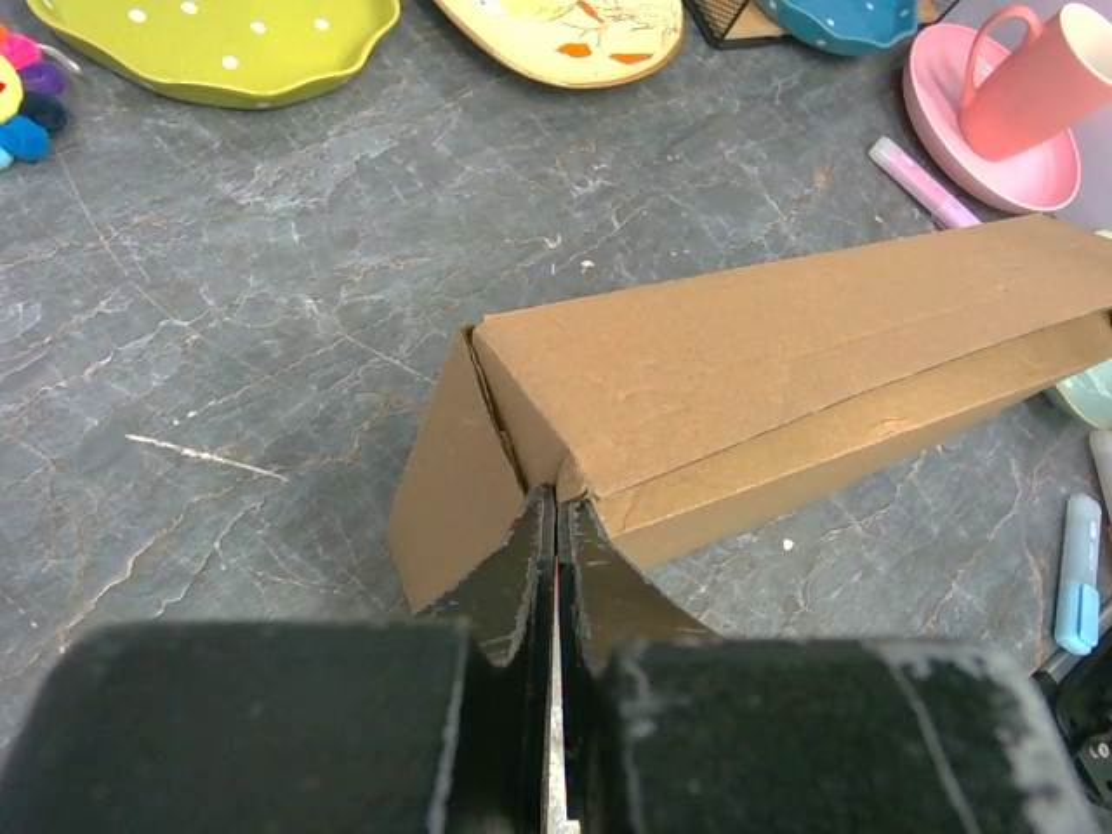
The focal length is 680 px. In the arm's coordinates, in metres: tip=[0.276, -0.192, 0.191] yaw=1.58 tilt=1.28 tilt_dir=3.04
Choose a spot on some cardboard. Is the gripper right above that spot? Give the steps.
Cardboard: at (708, 403)
Going straight down, the gripper lands at: (558, 504)
Gap right in the picture ≈ 0.032 m
Gap up in the picture ≈ 0.024 m
Picture right, in the arm's axes = (cos(yaw), sin(yaw)) = (cos(1.58), sin(1.58)) = (-0.009, 1.000)
Picture up, in the arm's axes = (-sin(yaw), cos(yaw)) = (-1.000, -0.009)
Move = gap right × picture right + gap up × picture up = 0.032 × (-0.009, 1.000) + 0.024 × (-1.000, -0.009) = (-0.024, 0.032) m
Goal = tip + move = (0.276, -0.192) + (-0.024, 0.032) = (0.252, -0.160) m
Length of the move = √((-0.024)² + 0.032²) = 0.040 m
Lined up (within 0.02 m)? 0.040 ≥ 0.02, so no
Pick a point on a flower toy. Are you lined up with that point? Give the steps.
Flower toy: at (32, 113)
Going straight down, the gripper lands at: (558, 504)
Gap right in the picture ≈ -0.194 m
Gap up in the picture ≈ 0.204 m
Picture right, in the arm's axes = (cos(yaw), sin(yaw)) = (cos(1.58), sin(1.58)) = (-0.009, 1.000)
Picture up, in the arm's axes = (-sin(yaw), cos(yaw)) = (-1.000, -0.009)
Move = gap right × picture right + gap up × picture up = -0.194 × (-0.009, 1.000) + 0.204 × (-1.000, -0.009) = (-0.202, -0.196) m
Goal = tip + move = (0.276, -0.192) + (-0.202, -0.196) = (0.074, -0.388) m
Length of the move = √((-0.202)² + (-0.196)²) = 0.281 m
Lined up (within 0.02 m)? 0.281 ≥ 0.02, so no
